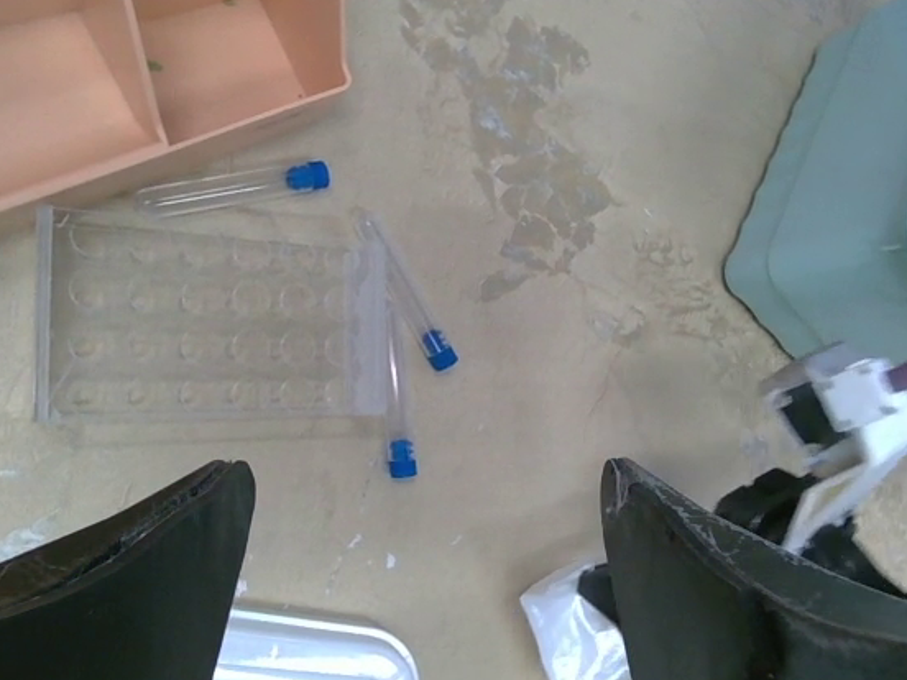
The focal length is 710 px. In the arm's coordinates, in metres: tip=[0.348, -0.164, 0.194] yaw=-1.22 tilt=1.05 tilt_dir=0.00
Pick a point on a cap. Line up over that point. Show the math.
Cap: pixel (308, 176)
Where the gripper would land: (222, 457)
Gap right in the image ≈ 0.027 m
Gap up in the image ≈ 0.124 m
Image right, in the arm's axes = (cos(yaw), sin(yaw)) = (cos(-1.22), sin(-1.22)) = (0.344, -0.939)
Image up, in the arm's axes = (-sin(yaw), cos(yaw)) = (0.939, 0.344)
Move = gap right · image right + gap up · image up = 0.027 · (0.344, -0.939) + 0.124 · (0.939, 0.344) = (0.126, 0.017) m
Target = tip + move = (0.348, -0.164) + (0.126, 0.017) = (0.474, -0.147) m
Length of the move = √(0.126² + 0.017²) = 0.127 m
Lined up to begin with (within 0.02 m)? 0.127 ≥ 0.02, so no
